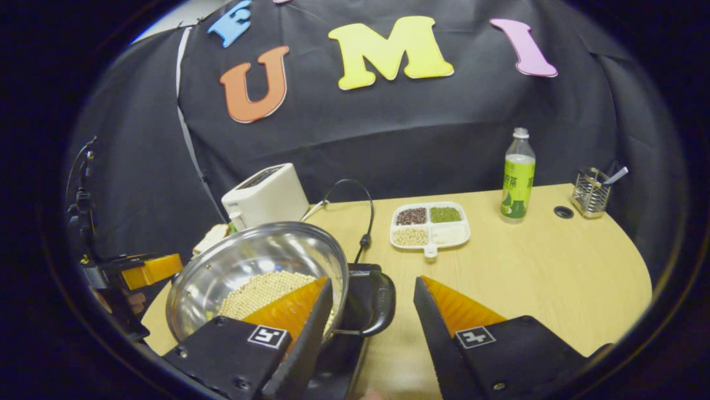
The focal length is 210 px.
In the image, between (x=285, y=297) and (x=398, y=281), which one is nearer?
(x=285, y=297)

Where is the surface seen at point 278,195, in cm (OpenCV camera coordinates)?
(-18.9, -1.4, 48.8)

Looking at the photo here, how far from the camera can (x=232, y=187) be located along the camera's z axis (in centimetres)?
81.1

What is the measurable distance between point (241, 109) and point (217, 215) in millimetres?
477

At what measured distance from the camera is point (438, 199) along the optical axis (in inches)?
20.75

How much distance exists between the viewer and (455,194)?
52.5cm

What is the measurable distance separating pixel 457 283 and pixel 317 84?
28.40 inches

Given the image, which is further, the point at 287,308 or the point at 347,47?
the point at 347,47

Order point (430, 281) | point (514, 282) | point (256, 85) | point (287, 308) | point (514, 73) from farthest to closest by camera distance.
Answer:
point (256, 85)
point (514, 73)
point (514, 282)
point (430, 281)
point (287, 308)

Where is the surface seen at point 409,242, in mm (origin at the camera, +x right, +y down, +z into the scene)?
(104, 92, 381)

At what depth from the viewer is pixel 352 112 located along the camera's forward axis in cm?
61.7

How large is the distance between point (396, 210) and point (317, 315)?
16.50 inches

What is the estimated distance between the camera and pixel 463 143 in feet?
1.863

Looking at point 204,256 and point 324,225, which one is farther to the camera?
point 324,225

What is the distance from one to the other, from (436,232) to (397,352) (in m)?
0.268

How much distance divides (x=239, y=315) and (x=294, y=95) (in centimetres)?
70.4

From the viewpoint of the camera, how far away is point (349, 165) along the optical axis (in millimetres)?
701

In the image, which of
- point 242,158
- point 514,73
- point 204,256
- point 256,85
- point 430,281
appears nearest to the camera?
point 430,281

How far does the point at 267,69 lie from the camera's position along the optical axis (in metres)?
0.548

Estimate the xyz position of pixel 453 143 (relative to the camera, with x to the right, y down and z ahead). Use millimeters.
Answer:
(305, -201, 578)

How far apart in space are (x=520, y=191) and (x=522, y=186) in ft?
0.043

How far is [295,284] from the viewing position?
252 millimetres

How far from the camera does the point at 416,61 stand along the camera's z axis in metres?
0.487
